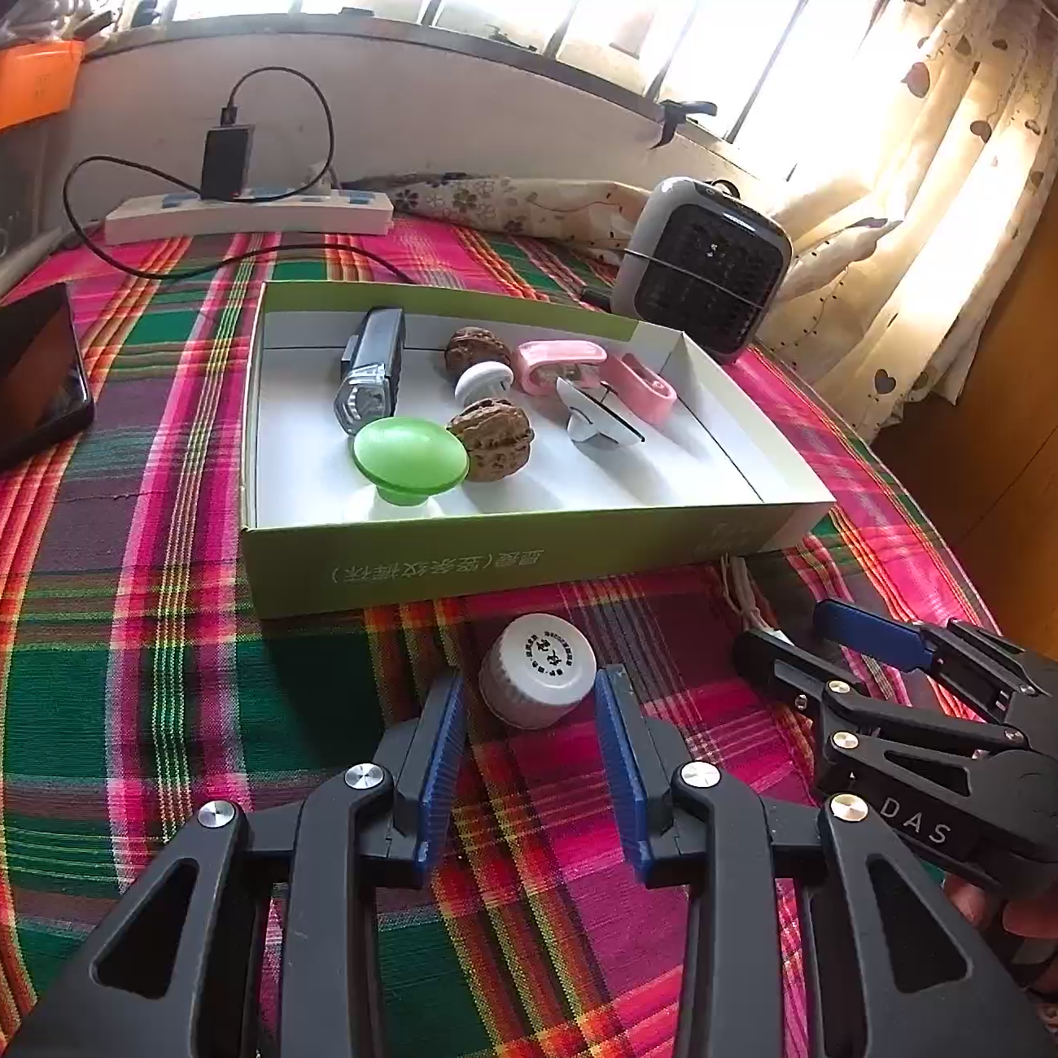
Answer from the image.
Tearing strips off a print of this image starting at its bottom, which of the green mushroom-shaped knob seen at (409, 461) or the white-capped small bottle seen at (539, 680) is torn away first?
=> the white-capped small bottle
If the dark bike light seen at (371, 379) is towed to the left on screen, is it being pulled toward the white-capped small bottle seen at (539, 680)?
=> no
